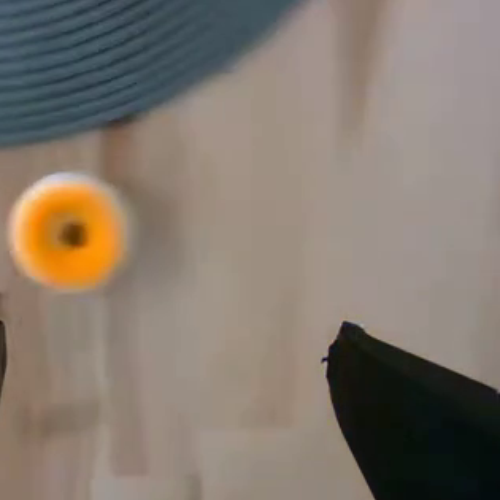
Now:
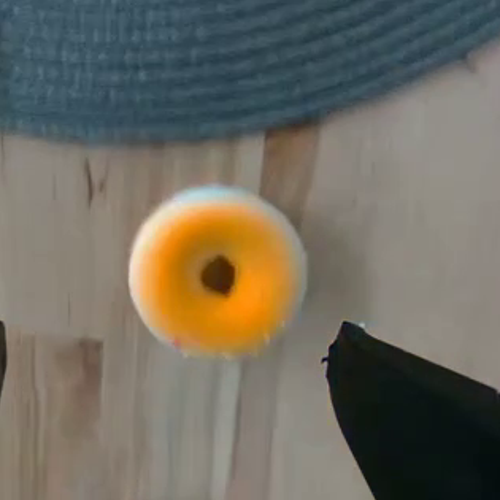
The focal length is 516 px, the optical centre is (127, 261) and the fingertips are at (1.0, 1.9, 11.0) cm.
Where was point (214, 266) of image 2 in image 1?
[71, 229]
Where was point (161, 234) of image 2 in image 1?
[29, 210]
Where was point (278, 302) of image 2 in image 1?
[119, 250]
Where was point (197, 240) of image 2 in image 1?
[56, 212]
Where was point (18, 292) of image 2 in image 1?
out of view
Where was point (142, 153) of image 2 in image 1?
[9, 152]
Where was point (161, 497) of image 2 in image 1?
[61, 401]
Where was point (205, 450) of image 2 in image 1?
[88, 361]
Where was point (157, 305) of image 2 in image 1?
[33, 259]
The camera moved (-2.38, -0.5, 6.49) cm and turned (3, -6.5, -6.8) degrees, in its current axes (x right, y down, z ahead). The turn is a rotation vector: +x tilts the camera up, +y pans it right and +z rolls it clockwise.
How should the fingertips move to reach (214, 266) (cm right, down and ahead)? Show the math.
Match in image 1: (71, 229)
Lens distortion: small
Corrected for the turn = (71, 229) rotated by (-3, 6.5, 6.8) degrees = (132, 253)
Parallax in x = 132 - 214 = -82 px
Pixels from centre = 132 - 127 = 5 px
Depth = (focal length × move right - pixels from centre × move ahead) / parallax = (516 × (-2.38) - 5 × 6.49) / (-82) = (-1228.08 - 32.45) / (-82) = -1260.53 / (-82) = 15.4 cm
Right of the camera = (x - centre x) × depth / focal length = (214 - 127) × 15.4 / 516 = 2.6 cm
Down from the camera = (y - centre y) × depth / focal length = (266 - 261) × 15.4 / 516 = 0.1 cm
From the fingertips = (right, down, depth) - fingertips = (2.6, 0.1, 15.4) - (1.0, 1.9, 11.0) = (1.6, -1.8, 4.4) cm
Between the fingers? no
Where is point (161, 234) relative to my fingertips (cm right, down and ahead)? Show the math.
Match in image 1: (29, 210)
Lens distortion: small
Corrected for the turn = (29, 210) rotated by (-3, 6.5, 6.8) degrees = (94, 230)
Parallax in x = 94 - 161 = -67 px
Pixels from centre = 94 - 127 = -33 px
Depth = (focal length × move right - pixels from centre × move ahead) / parallax = (516 × (-2.38) - (-33) × 6.49) / (-67) = (-1228.08 - (-214.17)) / (-67) = -1013.91 / (-67) = 15.1 cm
Right of the camera = (x - centre x) × depth / focal length = (161 - 127) × 15.1 / 516 = 1.0 cm
Down from the camera = (y - centre y) × depth / focal length = (234 - 261) × 15.1 / 516 = -0.8 cm
From the fingertips = (right, down, depth) - fingertips = (1.0, -0.8, 15.1) - (1.0, 1.9, 11.0) = (0.0, -2.7, 4.1) cm
Between the fingers? no
